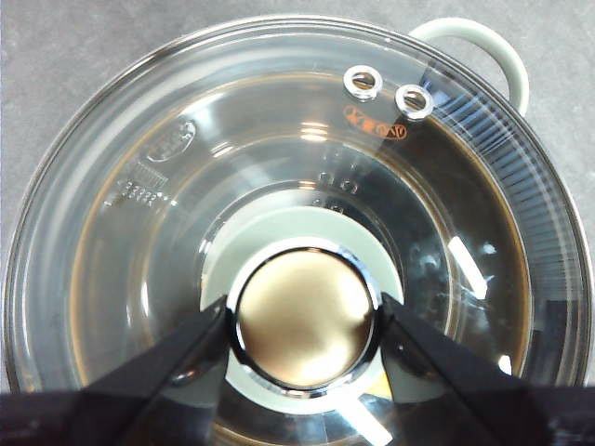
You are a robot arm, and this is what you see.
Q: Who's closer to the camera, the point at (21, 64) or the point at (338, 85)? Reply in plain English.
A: The nearer one is the point at (338, 85).
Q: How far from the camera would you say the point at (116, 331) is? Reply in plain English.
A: Estimated at 16.0 centimetres.
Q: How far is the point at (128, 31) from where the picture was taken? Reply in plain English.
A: Estimated at 32.5 centimetres.
